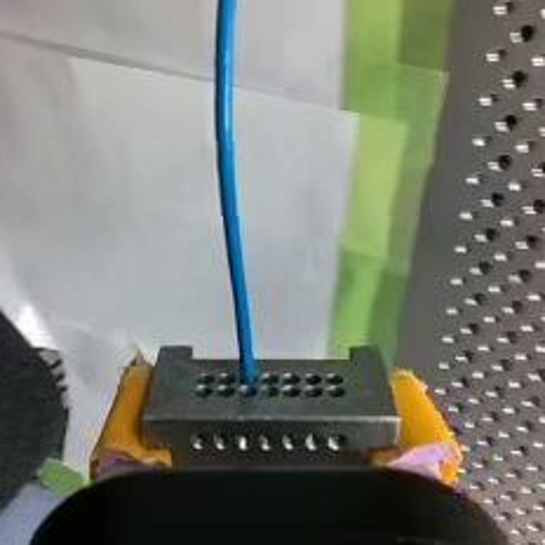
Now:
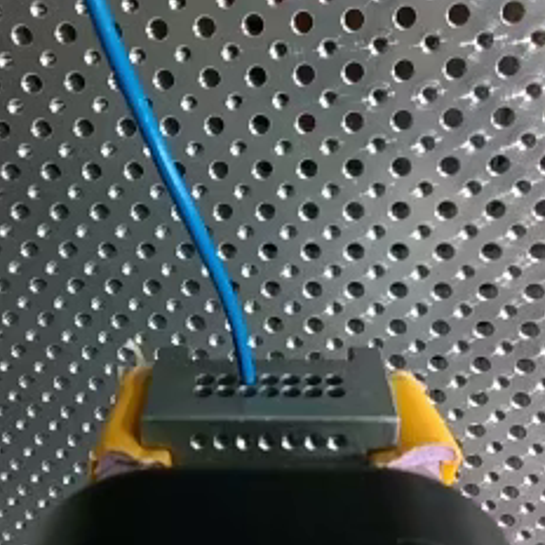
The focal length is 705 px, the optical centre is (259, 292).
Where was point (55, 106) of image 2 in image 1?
out of view
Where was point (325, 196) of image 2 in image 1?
out of view
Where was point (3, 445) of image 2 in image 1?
[528, 381]
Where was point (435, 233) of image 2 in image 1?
out of view
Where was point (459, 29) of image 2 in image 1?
out of view
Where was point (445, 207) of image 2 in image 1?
out of view
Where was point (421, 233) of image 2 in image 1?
out of view
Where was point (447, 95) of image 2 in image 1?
out of view
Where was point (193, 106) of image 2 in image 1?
out of view
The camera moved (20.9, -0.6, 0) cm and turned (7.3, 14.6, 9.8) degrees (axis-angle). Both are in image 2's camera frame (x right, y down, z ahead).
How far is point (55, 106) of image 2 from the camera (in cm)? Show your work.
Same point in image 1: out of view, so can't triangulate
Depth ≈ 31.7 cm
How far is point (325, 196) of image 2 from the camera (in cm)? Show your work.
Same point in image 1: out of view, so can't triangulate
Depth ≈ 31.6 cm
